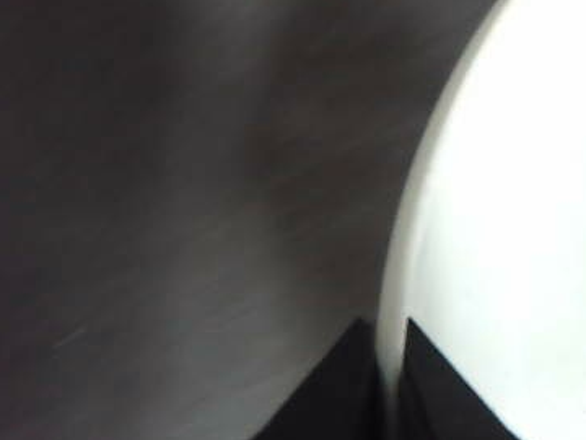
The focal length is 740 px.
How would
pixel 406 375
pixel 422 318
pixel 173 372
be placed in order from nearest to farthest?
1. pixel 406 375
2. pixel 422 318
3. pixel 173 372

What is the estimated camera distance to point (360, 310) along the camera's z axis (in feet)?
0.797

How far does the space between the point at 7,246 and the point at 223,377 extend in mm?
71

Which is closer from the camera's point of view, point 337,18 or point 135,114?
point 135,114

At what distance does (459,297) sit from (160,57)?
0.146 m

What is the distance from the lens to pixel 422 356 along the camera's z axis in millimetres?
106

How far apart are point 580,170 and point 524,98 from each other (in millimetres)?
20

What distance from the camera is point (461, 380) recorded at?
99mm

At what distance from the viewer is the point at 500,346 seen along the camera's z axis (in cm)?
13.3

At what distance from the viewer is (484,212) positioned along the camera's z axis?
0.425 feet

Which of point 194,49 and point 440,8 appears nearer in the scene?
point 194,49

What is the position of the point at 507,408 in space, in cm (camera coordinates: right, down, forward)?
(3.9, 3.5, 13.5)

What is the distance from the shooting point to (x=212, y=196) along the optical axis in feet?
0.773

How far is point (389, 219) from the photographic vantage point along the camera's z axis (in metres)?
0.250

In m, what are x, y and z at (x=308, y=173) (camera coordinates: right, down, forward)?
(0.005, -0.015, 0.245)

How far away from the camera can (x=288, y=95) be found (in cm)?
24.7

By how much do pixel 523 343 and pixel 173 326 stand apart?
12.0 centimetres

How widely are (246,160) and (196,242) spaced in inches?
1.20

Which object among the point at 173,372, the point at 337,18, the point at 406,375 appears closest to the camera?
the point at 406,375

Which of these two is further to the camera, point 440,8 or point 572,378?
point 440,8

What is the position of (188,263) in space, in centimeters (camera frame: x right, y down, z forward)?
(-3.1, 1.3, 23.1)

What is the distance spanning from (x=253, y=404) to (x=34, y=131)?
0.338 feet

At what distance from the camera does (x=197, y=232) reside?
0.233 metres
